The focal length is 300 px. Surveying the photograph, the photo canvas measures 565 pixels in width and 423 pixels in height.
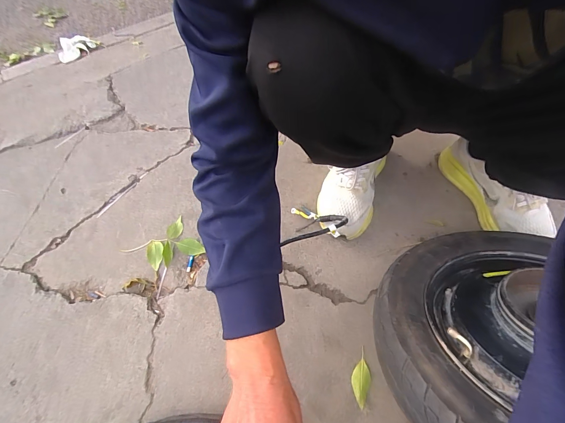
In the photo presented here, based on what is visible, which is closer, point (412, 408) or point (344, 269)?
point (412, 408)

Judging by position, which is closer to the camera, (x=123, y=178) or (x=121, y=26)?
(x=123, y=178)

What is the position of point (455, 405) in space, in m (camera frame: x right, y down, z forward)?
(0.158, 0.177, 0.273)

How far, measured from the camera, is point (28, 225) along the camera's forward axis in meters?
0.656

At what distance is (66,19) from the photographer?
149.0 cm

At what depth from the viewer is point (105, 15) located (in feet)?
4.849

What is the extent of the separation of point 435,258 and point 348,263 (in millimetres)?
149

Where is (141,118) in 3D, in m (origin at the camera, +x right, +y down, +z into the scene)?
(-0.399, -0.264, 0.847)

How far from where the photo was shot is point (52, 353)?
491mm

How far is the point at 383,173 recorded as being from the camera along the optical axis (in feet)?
2.152

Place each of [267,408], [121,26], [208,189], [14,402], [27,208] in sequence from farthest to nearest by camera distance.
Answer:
[121,26] > [27,208] > [14,402] > [208,189] > [267,408]

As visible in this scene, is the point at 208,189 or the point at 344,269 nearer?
the point at 208,189

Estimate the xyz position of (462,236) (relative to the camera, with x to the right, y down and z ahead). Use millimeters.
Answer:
(292, 41, 486)

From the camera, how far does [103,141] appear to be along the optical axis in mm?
805

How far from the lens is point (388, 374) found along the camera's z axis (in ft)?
1.095

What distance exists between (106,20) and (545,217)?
1.858 metres

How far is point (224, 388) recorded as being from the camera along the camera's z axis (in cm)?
44.6

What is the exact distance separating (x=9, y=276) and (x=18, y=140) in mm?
468

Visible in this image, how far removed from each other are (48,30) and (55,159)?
1.150 meters

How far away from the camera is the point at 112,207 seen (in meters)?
0.673

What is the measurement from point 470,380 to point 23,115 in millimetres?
1251

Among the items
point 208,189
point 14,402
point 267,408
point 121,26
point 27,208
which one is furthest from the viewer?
point 121,26

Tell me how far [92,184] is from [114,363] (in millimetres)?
430
